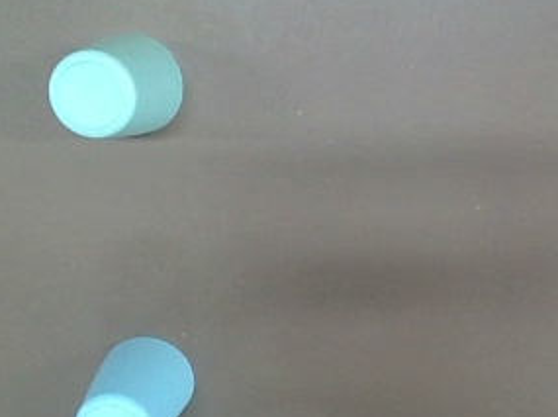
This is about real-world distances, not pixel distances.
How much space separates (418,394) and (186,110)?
11.55 inches

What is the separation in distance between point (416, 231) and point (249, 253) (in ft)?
0.432

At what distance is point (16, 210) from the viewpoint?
622 mm

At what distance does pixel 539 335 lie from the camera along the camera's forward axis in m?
0.593

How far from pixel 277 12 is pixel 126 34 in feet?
0.366

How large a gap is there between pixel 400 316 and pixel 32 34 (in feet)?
1.152

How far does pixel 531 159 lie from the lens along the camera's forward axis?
55.9 centimetres

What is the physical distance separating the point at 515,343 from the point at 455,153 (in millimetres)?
165

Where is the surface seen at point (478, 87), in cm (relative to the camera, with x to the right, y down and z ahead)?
(14.9, -9.1, 55.1)

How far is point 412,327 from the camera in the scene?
604 millimetres

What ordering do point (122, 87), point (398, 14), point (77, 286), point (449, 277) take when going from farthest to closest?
point (77, 286)
point (449, 277)
point (398, 14)
point (122, 87)

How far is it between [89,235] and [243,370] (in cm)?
16.3

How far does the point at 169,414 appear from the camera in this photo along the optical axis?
0.598m

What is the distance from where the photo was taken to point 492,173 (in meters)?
0.565

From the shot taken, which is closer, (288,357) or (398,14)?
(398,14)

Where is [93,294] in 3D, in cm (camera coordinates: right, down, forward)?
(-14.5, 6.8, 63.2)

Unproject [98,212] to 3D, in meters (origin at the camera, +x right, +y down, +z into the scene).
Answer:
(-0.137, 0.003, 0.614)

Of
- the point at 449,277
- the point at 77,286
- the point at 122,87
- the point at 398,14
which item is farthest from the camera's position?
the point at 77,286

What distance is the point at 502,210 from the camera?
571 millimetres

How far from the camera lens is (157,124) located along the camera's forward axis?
22.28 inches

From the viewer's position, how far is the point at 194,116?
58.5 centimetres

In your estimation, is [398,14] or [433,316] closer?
[398,14]

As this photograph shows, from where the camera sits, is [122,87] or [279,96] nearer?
[122,87]
